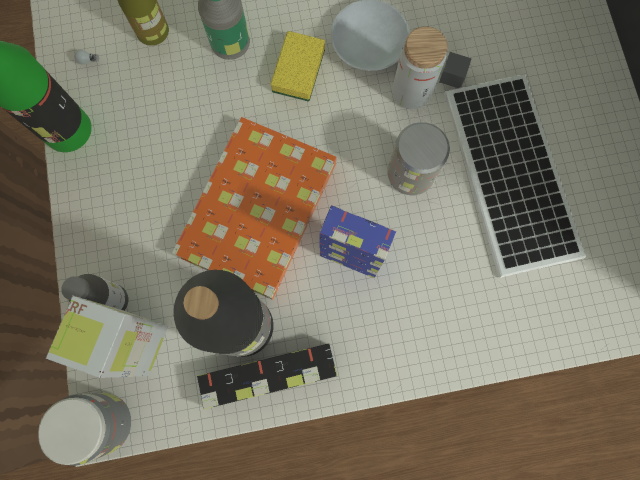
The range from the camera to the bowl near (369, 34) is 95.3 centimeters.
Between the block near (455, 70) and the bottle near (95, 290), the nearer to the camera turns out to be the bottle.
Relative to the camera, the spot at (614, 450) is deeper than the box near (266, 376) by 84.6 centimeters.
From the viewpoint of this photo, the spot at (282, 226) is 85.7 centimeters away.
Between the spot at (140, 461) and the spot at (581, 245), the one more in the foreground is the spot at (581, 245).
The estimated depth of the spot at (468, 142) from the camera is 89.9 centimeters.
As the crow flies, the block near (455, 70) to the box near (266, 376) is 53.6 centimeters.
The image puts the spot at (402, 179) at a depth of 84.3 centimeters.
